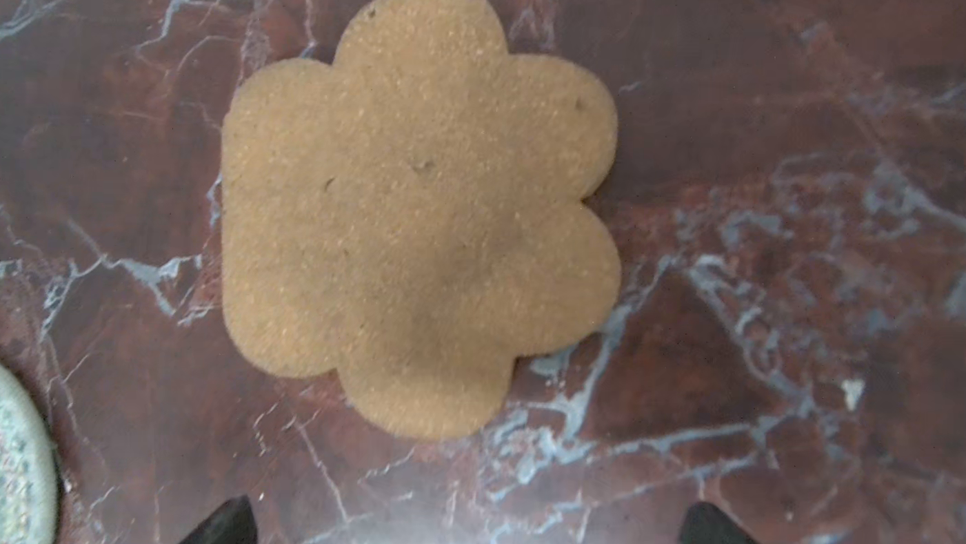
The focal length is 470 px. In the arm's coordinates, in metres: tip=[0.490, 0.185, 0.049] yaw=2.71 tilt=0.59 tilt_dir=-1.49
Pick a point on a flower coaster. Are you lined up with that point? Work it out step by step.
Flower coaster: at (418, 219)
Spot straight below the gripper: (497, 455)
Error right in the picture ~ -0.022 m
Error up in the picture ~ 0.062 m
Picture right, in the arm's axes = (cos(yaw), sin(yaw)) = (cos(2.71), sin(2.71)) = (-0.908, 0.418)
Picture up, in the arm's axes = (-sin(yaw), cos(yaw)) = (-0.418, -0.908)
Move = error right * picture right + error up * picture up = -0.022 * (-0.908, 0.418) + 0.062 * (-0.418, -0.908) = (-0.006, -0.065) m
New position = tip + move = (0.490, 0.185) + (-0.006, -0.065) = (0.484, 0.120) m
Length of the move = sqrt((-0.006)**2 + (-0.065)**2) = 0.065 m
Lined up (within 0.02 m)? 0.065 >= 0.02, so no
